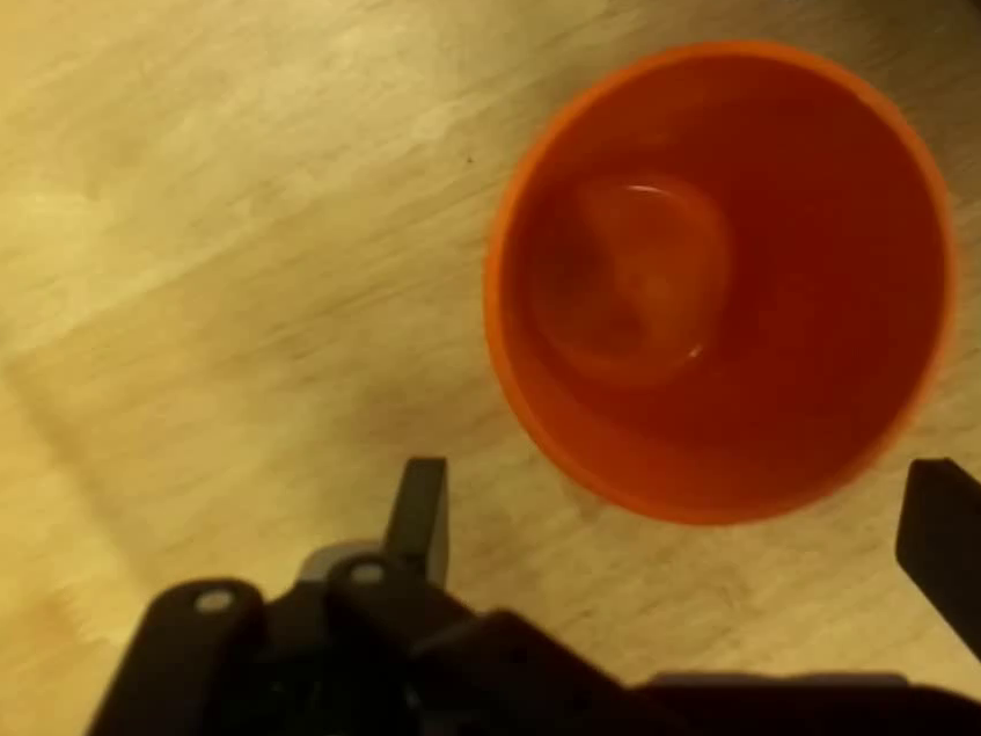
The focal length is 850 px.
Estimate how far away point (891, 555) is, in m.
0.235
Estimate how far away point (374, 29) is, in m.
0.208
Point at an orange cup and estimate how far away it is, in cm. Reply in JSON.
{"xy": [720, 256], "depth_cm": 21.6}
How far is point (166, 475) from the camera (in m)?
0.222
